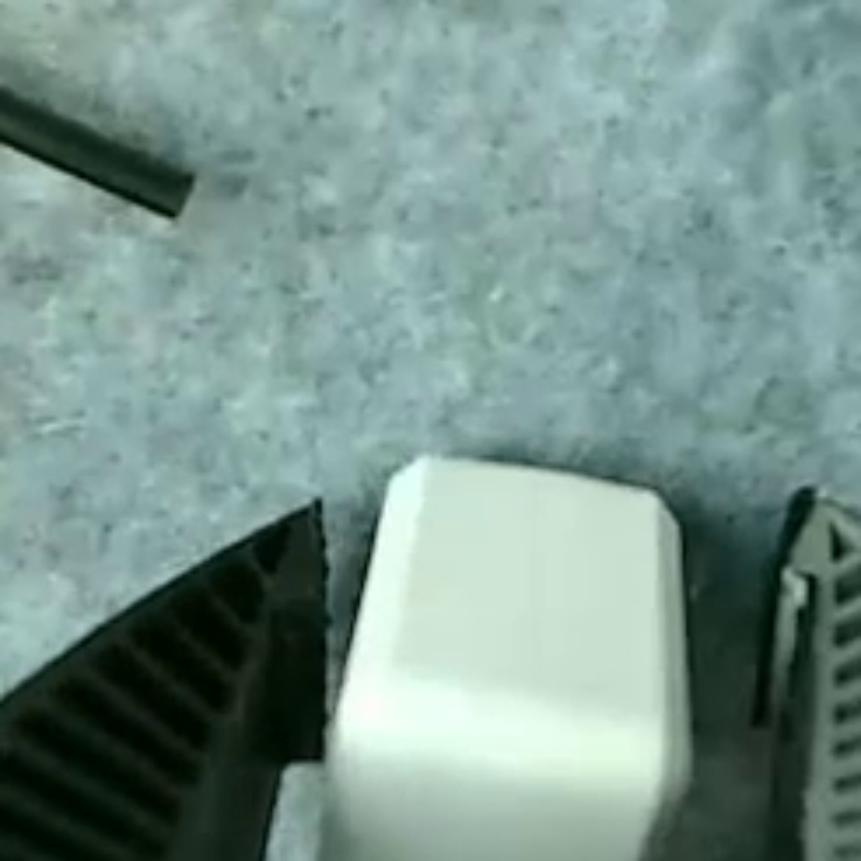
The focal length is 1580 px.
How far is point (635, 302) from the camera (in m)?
0.127
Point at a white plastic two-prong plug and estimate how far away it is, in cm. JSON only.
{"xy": [495, 838], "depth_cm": 10.8}
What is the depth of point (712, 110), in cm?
12.1
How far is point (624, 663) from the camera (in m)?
0.112
